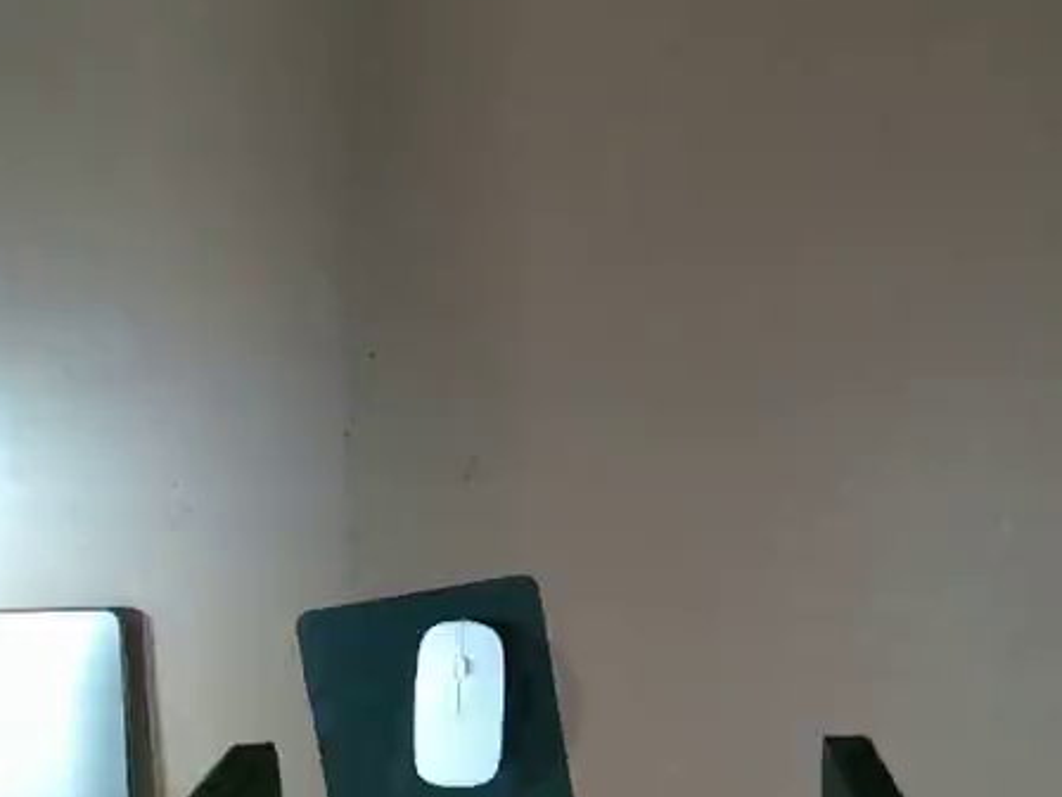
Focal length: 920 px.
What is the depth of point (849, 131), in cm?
60.2
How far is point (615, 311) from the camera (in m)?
0.604
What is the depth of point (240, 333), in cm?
59.2
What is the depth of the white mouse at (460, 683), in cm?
61.0
